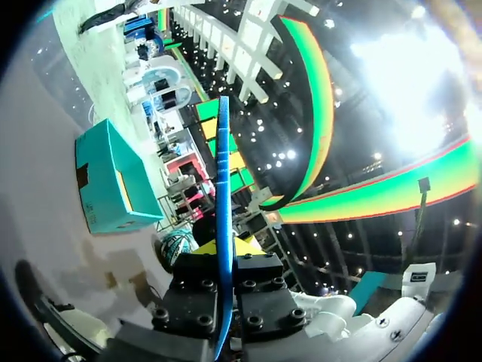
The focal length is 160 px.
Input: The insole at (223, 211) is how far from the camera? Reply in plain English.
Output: 3.3 inches.
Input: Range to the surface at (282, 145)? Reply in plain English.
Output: 226.5 inches.
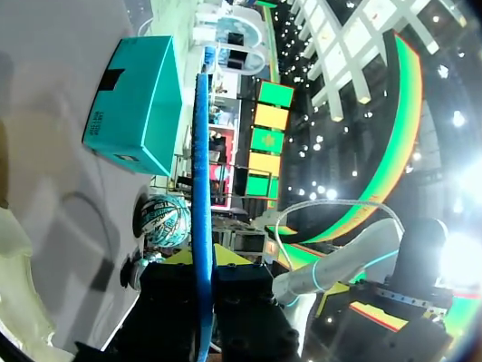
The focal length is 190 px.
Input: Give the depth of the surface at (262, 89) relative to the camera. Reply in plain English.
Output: I'd say 256.1 inches.
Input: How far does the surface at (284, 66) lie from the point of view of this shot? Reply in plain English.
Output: Roughly 294.8 inches.
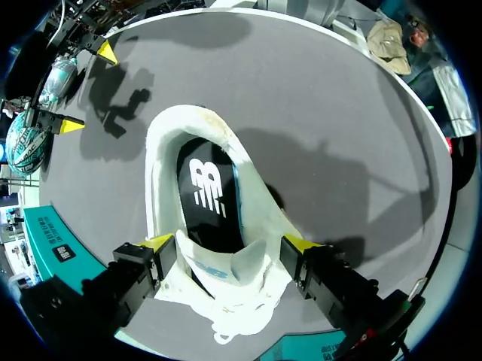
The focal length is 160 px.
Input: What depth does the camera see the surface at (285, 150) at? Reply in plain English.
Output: About 7.6 inches from the camera.
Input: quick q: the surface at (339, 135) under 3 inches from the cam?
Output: No
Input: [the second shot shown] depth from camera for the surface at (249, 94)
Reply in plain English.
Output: Approximately 268.5 inches.
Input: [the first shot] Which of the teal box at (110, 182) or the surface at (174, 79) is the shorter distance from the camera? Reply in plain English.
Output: That's the teal box at (110, 182).
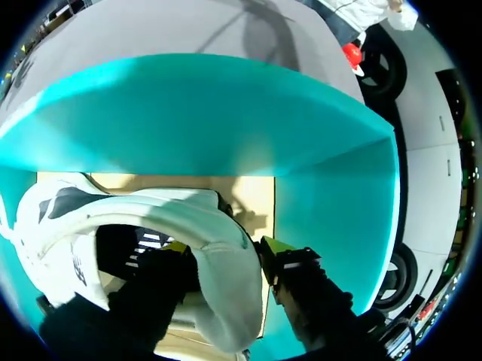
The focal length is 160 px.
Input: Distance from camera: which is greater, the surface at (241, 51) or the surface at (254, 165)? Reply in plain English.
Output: The surface at (241, 51), I'd say.
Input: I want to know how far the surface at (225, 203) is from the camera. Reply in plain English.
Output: Its depth is about 6.3 inches.
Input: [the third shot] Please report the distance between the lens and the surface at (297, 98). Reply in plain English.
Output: Its depth is about 7.5 inches.
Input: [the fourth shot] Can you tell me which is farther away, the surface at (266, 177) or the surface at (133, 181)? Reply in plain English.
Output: The surface at (266, 177) is the farther one.
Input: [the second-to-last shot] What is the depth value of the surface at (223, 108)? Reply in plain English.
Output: About 7.8 inches.
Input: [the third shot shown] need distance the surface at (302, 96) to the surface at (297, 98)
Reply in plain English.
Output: It's about 0.4 inches.
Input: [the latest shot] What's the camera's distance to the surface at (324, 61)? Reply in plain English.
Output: It's roughly 9.0 inches from the lens.
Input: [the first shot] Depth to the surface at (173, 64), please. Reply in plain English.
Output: 166.5 inches.
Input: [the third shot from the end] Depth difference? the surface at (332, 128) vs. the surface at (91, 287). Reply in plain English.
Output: Close to 206.4 inches.
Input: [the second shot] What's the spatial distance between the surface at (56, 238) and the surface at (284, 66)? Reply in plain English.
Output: Around 367.1 inches, point to point.
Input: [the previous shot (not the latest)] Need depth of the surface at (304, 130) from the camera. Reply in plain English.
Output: The surface at (304, 130) sits about 7.5 inches away.
